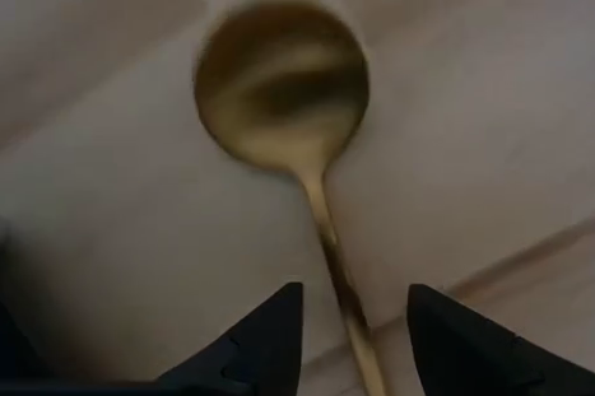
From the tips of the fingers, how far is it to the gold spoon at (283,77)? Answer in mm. 61 millimeters.
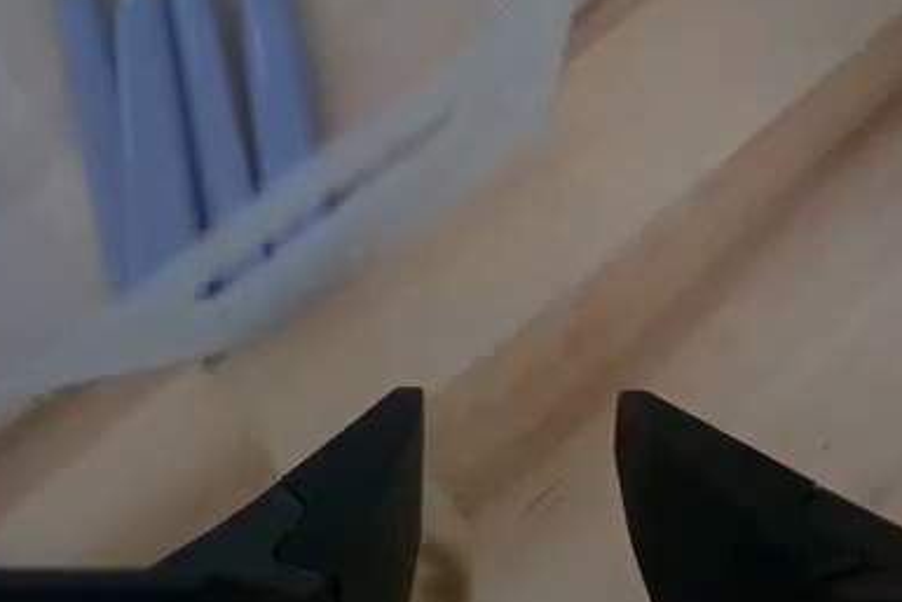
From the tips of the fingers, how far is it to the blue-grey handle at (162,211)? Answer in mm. 116 millimeters.
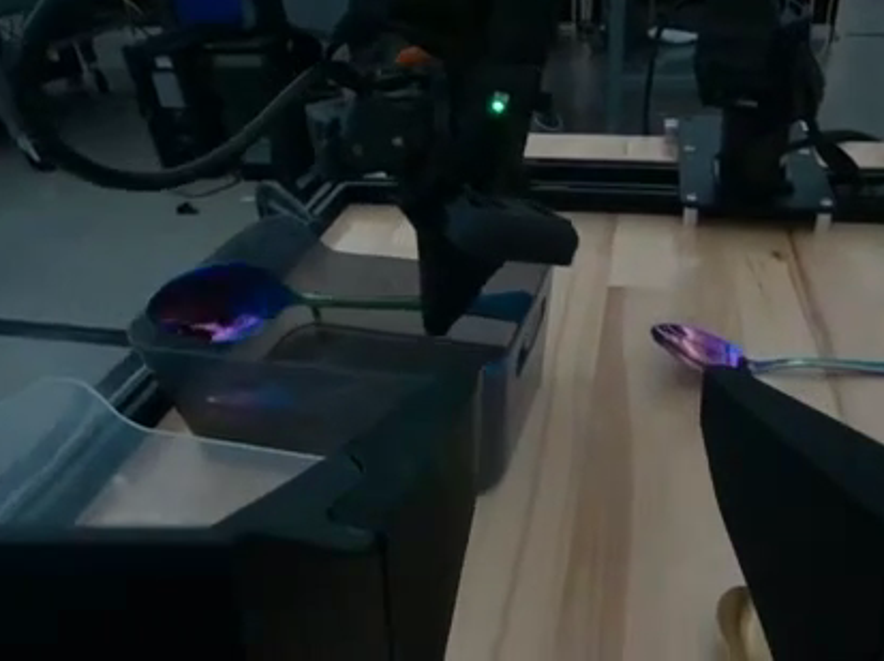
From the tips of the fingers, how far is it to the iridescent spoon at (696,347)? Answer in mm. 321 millimeters.
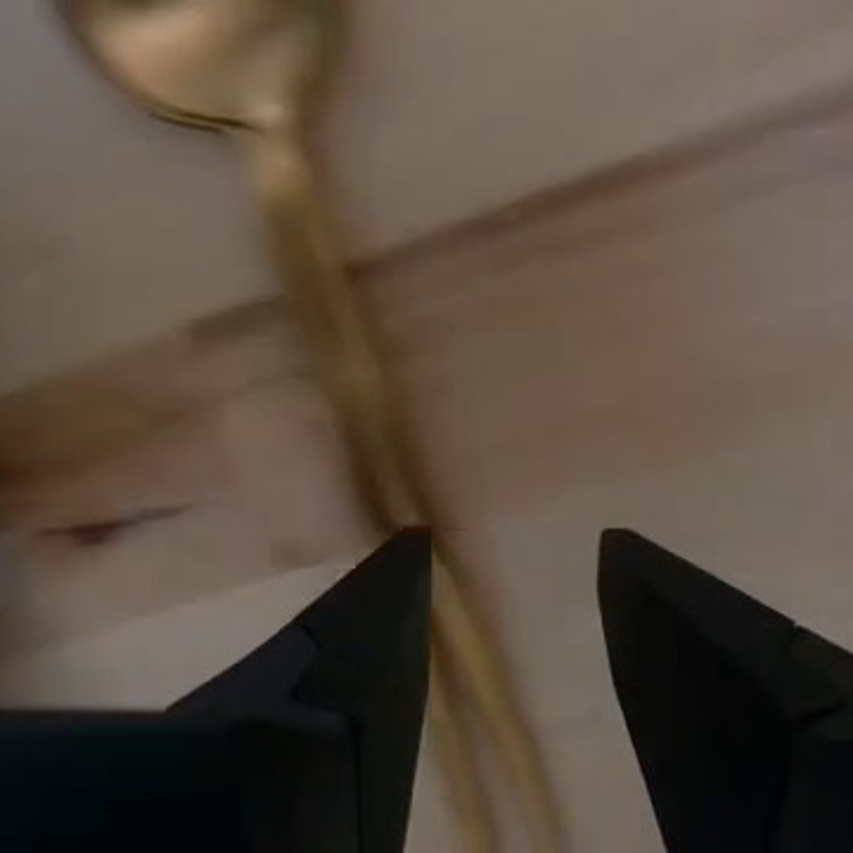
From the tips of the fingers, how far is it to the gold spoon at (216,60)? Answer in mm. 86 millimeters.
